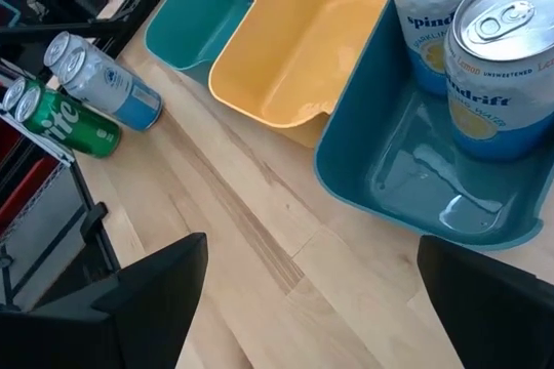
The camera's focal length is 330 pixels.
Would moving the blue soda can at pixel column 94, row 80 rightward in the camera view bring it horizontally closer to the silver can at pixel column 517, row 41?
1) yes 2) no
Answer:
1
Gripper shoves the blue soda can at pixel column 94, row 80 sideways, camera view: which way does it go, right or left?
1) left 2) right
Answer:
1
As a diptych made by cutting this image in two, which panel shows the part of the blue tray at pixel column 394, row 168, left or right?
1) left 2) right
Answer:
2
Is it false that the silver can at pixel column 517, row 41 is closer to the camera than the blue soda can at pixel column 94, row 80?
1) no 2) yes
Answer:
1
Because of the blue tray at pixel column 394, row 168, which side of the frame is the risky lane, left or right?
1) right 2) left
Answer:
1
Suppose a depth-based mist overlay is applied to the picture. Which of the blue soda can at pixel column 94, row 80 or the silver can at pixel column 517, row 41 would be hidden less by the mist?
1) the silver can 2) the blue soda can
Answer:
1
